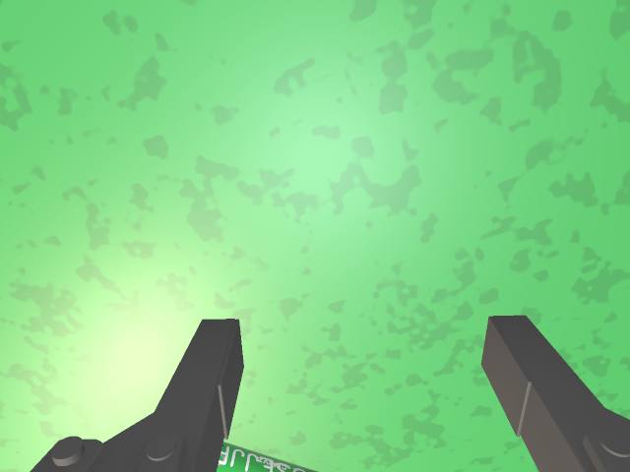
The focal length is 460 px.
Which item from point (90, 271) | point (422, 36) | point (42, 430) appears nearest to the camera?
point (422, 36)

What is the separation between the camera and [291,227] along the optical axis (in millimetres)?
121

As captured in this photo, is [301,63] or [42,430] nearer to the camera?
[301,63]

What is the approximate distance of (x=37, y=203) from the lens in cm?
11.8

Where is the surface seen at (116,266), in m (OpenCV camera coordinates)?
(-0.055, 0.009, 0.126)

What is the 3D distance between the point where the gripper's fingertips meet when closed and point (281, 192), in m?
0.043

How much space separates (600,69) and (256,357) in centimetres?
11.7

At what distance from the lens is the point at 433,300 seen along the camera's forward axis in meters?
0.130

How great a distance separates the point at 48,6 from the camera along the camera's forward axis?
9.9cm

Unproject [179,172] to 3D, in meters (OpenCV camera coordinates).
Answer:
(-0.034, -0.016, 0.115)

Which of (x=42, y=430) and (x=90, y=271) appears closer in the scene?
(x=90, y=271)

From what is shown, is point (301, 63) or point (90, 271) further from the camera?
point (90, 271)

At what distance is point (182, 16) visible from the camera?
0.328 ft

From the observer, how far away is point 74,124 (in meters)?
0.110

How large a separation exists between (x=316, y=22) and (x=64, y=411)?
14.1 centimetres

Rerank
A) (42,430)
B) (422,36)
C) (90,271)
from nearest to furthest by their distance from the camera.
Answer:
(422,36) → (90,271) → (42,430)

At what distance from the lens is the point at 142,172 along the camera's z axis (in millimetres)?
115

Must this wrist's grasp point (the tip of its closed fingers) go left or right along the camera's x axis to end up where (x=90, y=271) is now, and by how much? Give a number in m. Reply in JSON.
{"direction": "left", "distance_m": 0.074}

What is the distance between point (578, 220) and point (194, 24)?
0.348 feet

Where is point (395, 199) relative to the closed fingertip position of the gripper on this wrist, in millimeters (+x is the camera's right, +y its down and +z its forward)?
(9, -36, 4)

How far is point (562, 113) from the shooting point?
0.108 meters

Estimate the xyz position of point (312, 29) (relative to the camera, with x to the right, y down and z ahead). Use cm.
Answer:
(-0.1, -4.6, 10.1)

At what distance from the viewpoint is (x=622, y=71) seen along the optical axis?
10.4cm

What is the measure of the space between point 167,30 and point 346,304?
0.271 feet

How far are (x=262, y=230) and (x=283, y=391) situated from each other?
0.056 m

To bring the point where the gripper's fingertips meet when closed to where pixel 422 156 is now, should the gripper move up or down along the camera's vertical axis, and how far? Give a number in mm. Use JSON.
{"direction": "up", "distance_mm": 46}

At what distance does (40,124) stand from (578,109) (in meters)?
0.128
